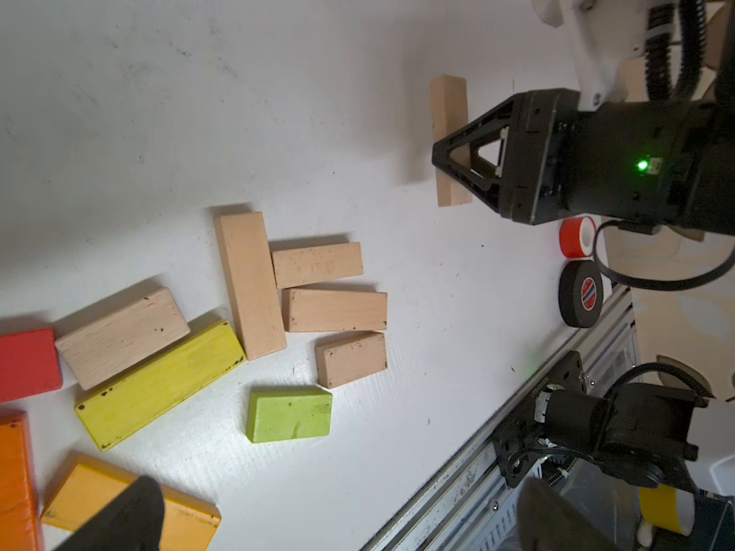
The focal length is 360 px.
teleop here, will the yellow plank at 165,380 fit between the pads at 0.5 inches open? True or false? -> False.
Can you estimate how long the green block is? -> About 2.4 inches.
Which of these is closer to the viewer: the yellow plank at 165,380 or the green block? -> The yellow plank.
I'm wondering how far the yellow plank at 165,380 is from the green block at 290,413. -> About 3.3 inches.
